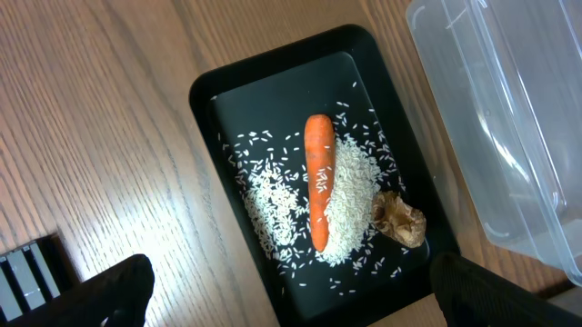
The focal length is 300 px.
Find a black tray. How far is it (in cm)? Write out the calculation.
Position in the image: (257, 95)
Edges: (237, 218), (417, 145)
Size in the image = √((417 − 237)² + (218 − 145)²) = 194 px
Real size ≈ 19.7 cm
Depth = focal length × real size / size in the image = 300 × 19.7 / 194 = 30.5 cm
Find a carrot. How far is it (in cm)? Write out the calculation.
Position in the image: (320, 139)
Edges: (318, 114), (324, 246)
Size in the image = √((324 − 318)² + (246 − 114)²) = 132 px
Real size ≈ 13.3 cm
Depth = focal length × real size / size in the image = 300 × 13.3 / 132 = 30.2 cm
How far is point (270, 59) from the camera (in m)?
0.29
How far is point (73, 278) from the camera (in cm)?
28.0
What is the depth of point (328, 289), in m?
0.31
